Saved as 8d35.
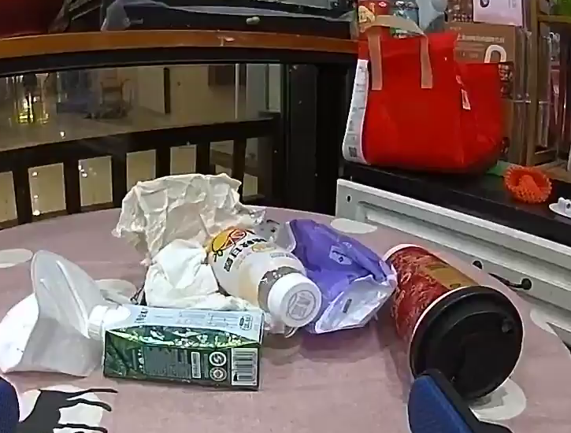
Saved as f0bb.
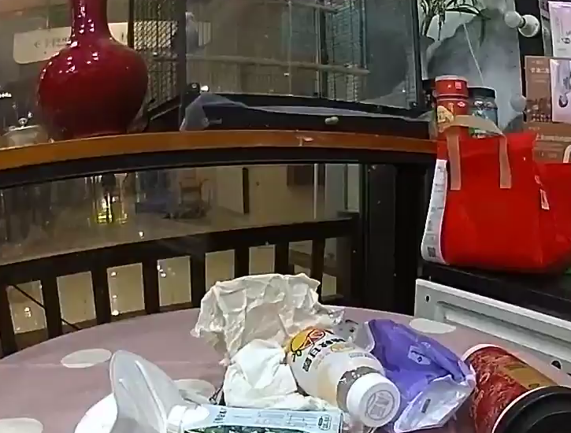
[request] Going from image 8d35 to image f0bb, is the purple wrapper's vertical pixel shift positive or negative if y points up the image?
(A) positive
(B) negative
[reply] B
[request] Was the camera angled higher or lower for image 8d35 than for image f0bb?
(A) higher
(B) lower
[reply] B
